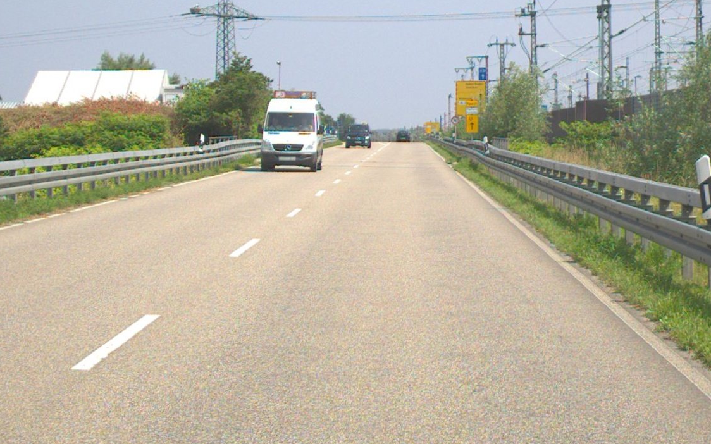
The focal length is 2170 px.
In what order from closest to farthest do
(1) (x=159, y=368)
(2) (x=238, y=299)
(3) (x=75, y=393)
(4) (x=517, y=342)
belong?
(3) (x=75, y=393) < (1) (x=159, y=368) < (4) (x=517, y=342) < (2) (x=238, y=299)

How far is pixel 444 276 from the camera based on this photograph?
22315mm

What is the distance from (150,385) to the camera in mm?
12741

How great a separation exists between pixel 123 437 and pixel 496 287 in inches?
413

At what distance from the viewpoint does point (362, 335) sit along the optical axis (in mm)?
15879

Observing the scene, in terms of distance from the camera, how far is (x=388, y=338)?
15.6m

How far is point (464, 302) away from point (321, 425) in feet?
26.2

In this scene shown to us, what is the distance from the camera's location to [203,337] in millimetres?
15652

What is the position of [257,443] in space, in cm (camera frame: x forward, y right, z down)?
(1040, -47, 105)

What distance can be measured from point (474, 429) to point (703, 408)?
1.51 metres

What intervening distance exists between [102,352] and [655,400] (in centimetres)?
404

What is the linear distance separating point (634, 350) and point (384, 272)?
8051mm

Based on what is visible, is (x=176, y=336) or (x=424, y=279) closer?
(x=176, y=336)

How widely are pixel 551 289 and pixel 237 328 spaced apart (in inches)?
190

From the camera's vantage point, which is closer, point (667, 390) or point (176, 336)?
point (667, 390)

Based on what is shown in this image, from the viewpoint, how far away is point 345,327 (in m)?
16.4

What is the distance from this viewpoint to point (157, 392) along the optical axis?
12390 millimetres

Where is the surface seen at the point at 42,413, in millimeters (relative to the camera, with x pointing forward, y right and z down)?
(11395, -1634, 992)

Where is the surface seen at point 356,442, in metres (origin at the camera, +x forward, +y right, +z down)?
(10.42, 0.01, 1.05)

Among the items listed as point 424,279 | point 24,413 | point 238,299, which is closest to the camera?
point 24,413

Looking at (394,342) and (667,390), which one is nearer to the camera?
(667,390)

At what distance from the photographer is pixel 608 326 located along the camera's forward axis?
1666 cm

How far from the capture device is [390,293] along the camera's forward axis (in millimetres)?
19846
